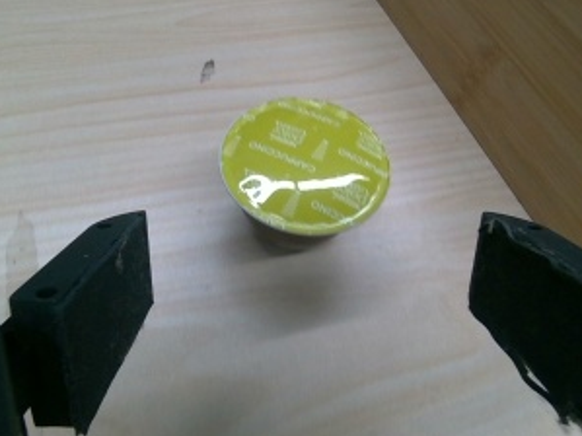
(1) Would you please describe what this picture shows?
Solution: A cappuccino capsule with a shiny yellow-green lid sits on a pale wooden surface between two black gripper fingers.
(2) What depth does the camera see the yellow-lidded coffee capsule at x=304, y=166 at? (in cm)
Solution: 12.1
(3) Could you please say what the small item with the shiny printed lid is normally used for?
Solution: Making a cappuccino
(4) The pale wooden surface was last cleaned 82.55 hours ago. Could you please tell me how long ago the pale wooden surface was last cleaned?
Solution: 82.55 hours ago
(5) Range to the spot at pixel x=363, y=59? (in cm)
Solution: 21.9
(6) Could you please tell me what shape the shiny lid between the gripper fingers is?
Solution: The lid is round.
